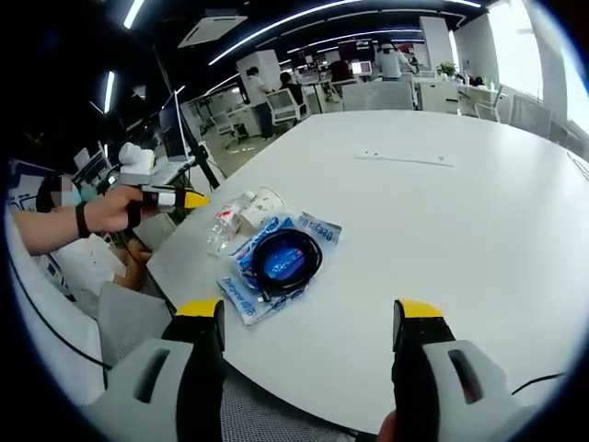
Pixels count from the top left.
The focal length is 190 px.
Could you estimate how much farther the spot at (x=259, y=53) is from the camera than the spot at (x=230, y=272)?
Roughly 322.0 cm
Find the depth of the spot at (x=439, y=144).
Roughly 49.1 cm
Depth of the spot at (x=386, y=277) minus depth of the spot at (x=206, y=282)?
Roughly -8.2 cm
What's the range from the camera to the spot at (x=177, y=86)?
Roughly 365.6 cm
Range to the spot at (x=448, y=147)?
Roughly 46.2 cm
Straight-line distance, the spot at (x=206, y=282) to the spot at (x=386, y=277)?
Roughly 32.5 cm
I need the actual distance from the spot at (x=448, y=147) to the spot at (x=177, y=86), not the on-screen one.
Roughly 615.5 cm
